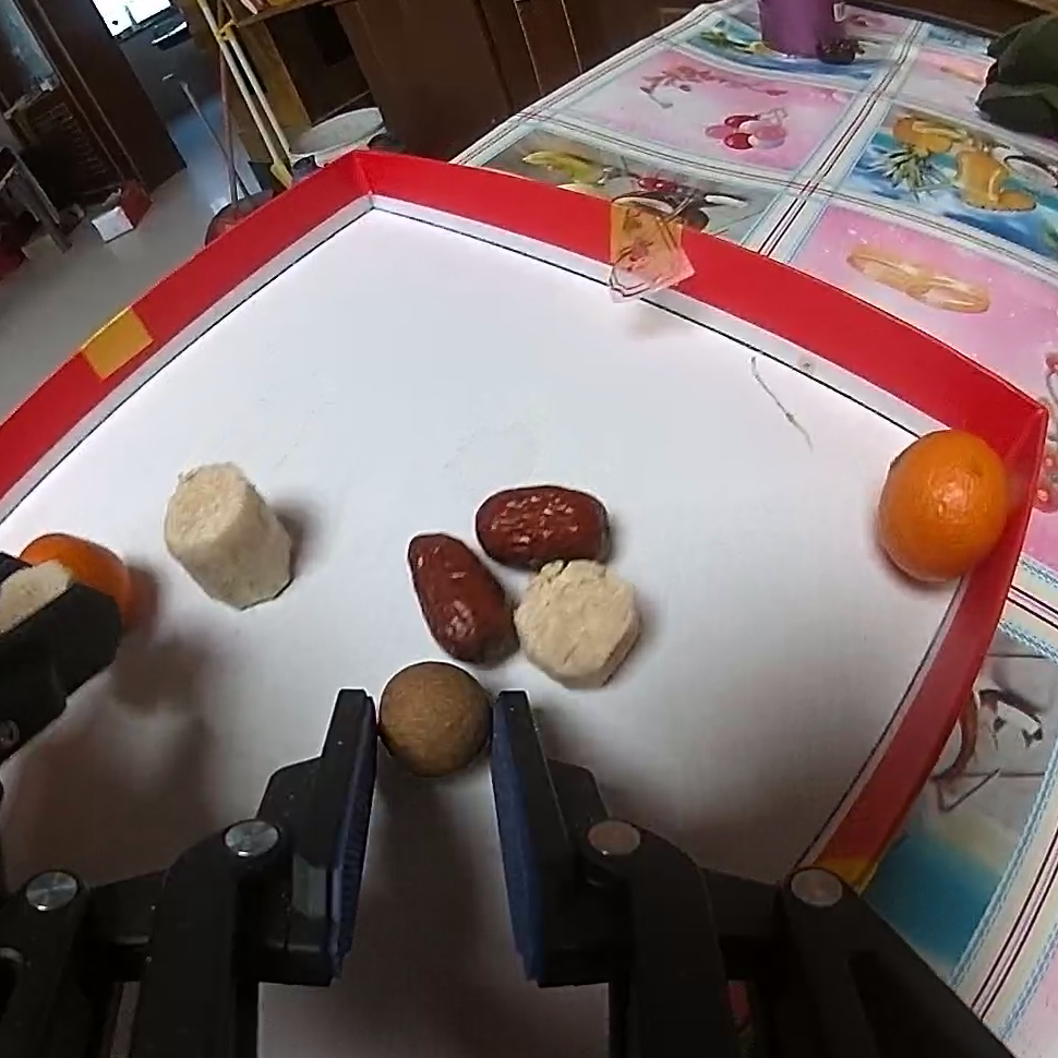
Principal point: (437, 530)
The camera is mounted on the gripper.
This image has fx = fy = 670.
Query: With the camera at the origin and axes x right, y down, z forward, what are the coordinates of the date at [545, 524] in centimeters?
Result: (2.2, -0.2, 13.0)
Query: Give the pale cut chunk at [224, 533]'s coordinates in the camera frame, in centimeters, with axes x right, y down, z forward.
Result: (-4.4, 0.0, 13.8)
